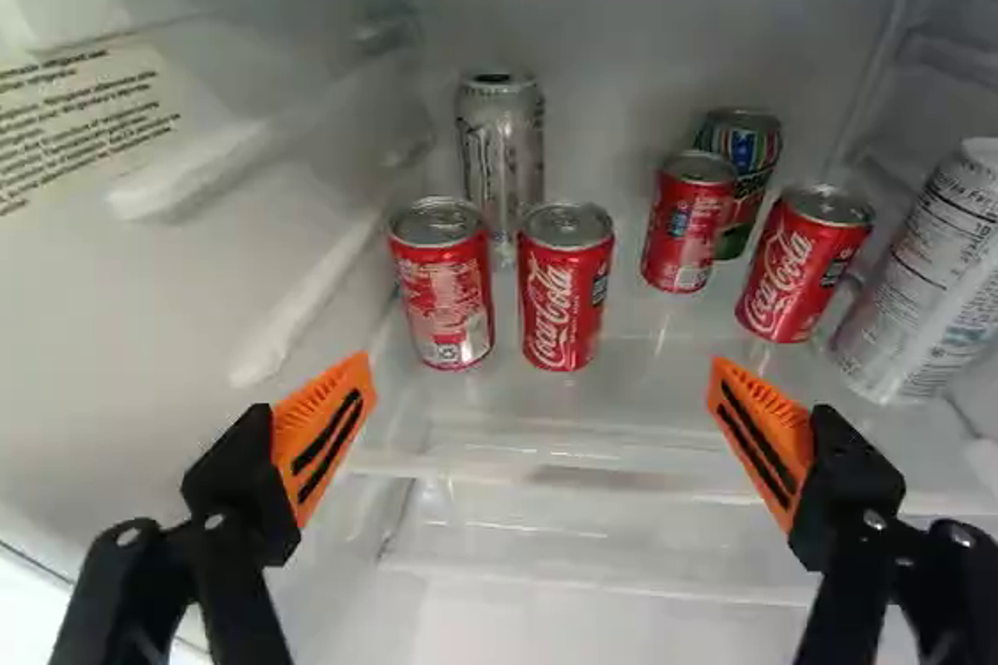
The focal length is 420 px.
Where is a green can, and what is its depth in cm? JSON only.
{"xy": [742, 170], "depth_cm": 32.4}
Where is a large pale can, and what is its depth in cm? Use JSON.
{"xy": [965, 273], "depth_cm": 20.2}
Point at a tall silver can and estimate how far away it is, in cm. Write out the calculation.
Location: (501, 149)
Endpoints: (462, 168), (542, 168)
Size in pixels = 542 - 462 = 80 px
Physical size ~ 5.8 cm
Depth = focal length * physical size / size in pixels = 420 * 5.8 / 80 = 30.4 cm
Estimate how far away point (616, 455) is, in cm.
24.2
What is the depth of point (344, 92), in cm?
24.7
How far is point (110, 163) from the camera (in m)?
0.124
